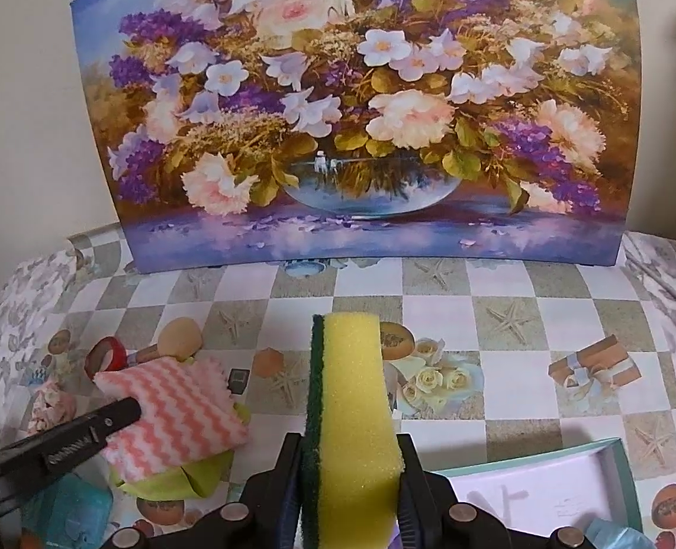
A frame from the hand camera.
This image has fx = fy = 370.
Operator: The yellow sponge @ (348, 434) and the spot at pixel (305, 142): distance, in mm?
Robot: About 296 mm.
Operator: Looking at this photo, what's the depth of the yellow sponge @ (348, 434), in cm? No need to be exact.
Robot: Looks like 10 cm.
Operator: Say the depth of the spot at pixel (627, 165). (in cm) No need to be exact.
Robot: 28 cm, roughly.
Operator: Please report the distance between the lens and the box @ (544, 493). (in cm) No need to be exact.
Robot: Estimated at 20 cm.
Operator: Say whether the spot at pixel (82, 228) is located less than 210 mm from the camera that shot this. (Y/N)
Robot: N
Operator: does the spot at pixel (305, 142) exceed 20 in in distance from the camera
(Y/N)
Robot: N
